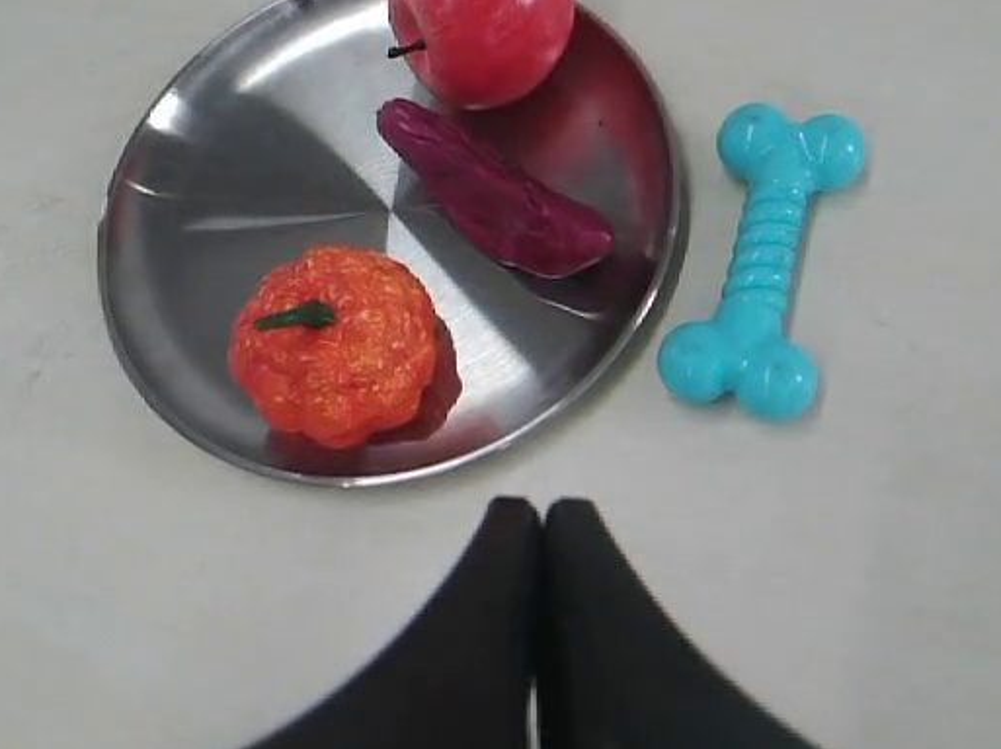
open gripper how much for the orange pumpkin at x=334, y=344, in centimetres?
About 7.8 centimetres

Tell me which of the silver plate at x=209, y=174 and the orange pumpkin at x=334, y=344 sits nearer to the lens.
The orange pumpkin

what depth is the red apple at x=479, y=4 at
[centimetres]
About 39.0 centimetres

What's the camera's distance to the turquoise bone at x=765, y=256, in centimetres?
About 37.6 centimetres

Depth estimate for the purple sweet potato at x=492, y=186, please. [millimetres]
About 390 millimetres

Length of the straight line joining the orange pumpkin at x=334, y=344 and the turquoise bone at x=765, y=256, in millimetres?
About 169 millimetres

